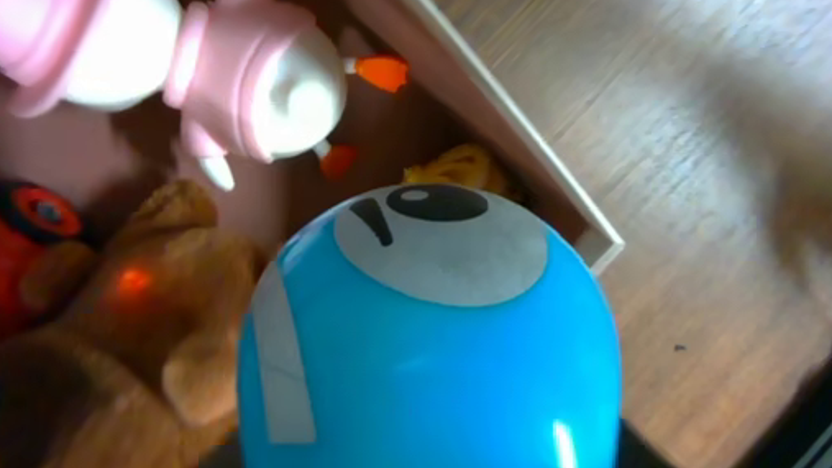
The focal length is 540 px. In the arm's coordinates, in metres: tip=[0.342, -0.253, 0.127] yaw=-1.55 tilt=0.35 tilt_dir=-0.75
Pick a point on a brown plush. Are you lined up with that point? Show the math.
Brown plush: at (94, 403)
Going straight down, the gripper lands at: (355, 205)
Offset right in the picture ~ -0.073 m
Offset up in the picture ~ -0.027 m
Picture right, in the arm's axes = (cos(yaw), sin(yaw)) = (cos(-1.55), sin(-1.55)) = (0.021, -1.000)
Picture up, in the arm's axes = (-sin(yaw), cos(yaw)) = (1.000, 0.021)
Move = offset right * picture right + offset up * picture up = -0.073 * (0.021, -1.000) + (-0.027) * (1.000, 0.021) = (-0.029, 0.072) m
Goal = tip + move = (0.342, -0.253) + (-0.029, 0.072) = (0.313, -0.181) m
Distance to move = sqrt((-0.029)**2 + 0.072**2) = 0.078 m
Lined up (within 0.02 m)? 0.078 >= 0.02, so no
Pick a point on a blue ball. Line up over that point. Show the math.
Blue ball: at (429, 358)
Going straight down, the gripper lands at: (355, 205)
Offset right in the picture ~ -0.008 m (measured in the arm's xy plane; from this camera angle, the point appears right of the landing spot)
Offset up in the picture ~ 0.020 m (measured in the arm's xy plane; from this camera angle, the point appears below the landing spot)
Picture right, in the arm's axes = (cos(yaw), sin(yaw)) = (cos(-1.55), sin(-1.55)) = (0.021, -1.000)
Picture up, in the arm's axes = (-sin(yaw), cos(yaw)) = (1.000, 0.021)
Move = offset right * picture right + offset up * picture up = -0.008 * (0.021, -1.000) + 0.020 * (1.000, 0.021) = (0.020, 0.008) m
Goal = tip + move = (0.342, -0.253) + (0.020, 0.008) = (0.362, -0.245) m
Distance to move = sqrt(0.020**2 + 0.008**2) = 0.022 m
Lined up before moving (within 0.02 m)? 0.022 >= 0.02, so no
